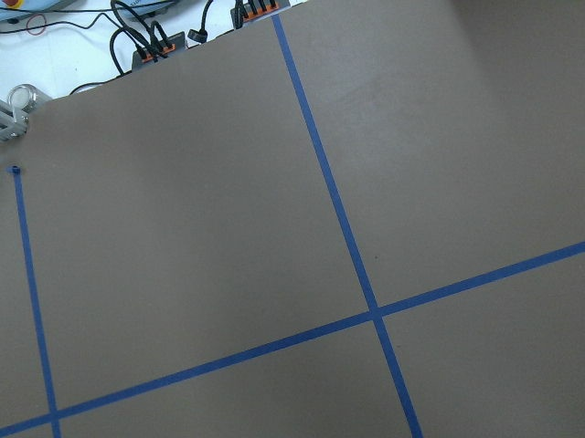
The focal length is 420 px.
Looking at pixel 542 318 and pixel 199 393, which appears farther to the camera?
pixel 199 393

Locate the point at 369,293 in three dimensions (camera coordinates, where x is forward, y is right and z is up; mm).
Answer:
(459, 83, -82)

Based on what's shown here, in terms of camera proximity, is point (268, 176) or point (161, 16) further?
point (161, 16)

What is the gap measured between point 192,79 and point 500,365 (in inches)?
19.39

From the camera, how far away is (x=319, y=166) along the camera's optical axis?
500mm

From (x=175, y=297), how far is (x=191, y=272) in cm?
3.5

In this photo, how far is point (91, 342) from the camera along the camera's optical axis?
0.51 meters

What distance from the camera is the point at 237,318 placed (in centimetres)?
47.9

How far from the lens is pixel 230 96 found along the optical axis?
1.776 feet

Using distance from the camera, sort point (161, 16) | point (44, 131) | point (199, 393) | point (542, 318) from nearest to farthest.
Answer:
1. point (542, 318)
2. point (199, 393)
3. point (44, 131)
4. point (161, 16)

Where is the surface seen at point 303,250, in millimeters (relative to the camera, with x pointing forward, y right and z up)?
(482, 12, -37)

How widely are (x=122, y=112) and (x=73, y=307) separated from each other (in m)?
0.26

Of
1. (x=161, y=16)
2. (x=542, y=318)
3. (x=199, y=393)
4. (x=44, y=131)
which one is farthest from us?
(x=161, y=16)

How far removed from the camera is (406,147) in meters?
0.49

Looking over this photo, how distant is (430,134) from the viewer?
0.48 metres

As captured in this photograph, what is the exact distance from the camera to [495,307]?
1.421 feet

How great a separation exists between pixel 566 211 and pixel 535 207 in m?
0.03

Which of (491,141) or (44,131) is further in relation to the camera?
(44,131)

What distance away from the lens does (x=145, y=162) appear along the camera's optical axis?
1.783 ft

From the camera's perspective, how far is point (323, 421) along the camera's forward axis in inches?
17.32

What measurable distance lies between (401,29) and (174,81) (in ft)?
0.98

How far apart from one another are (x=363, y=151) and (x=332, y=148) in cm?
3.7

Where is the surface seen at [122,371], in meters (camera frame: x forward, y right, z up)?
(0.490, -0.198, -0.179)
